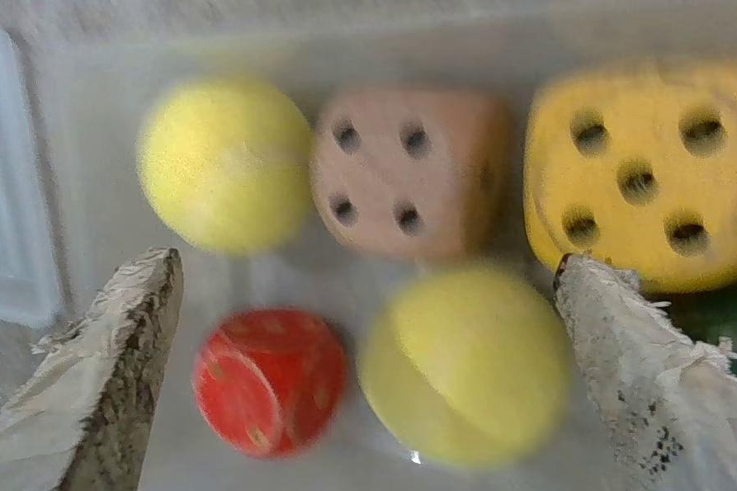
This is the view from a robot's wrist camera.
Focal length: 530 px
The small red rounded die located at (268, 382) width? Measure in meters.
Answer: about 0.06 meters
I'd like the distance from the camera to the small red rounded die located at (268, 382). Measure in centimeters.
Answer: about 21 centimeters
